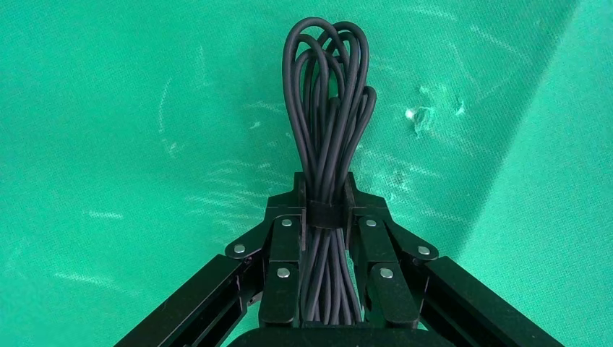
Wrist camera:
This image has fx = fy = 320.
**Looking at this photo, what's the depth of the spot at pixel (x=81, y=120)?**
About 6.7 in

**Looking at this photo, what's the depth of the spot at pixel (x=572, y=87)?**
About 6.5 in

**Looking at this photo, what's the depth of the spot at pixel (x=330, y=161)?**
About 5.7 in

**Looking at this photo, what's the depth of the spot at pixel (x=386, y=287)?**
About 3.5 in

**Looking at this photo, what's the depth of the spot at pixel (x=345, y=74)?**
About 5.9 in

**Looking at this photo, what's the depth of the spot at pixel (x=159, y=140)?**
About 6.7 in

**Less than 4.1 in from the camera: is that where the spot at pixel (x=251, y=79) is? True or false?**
False

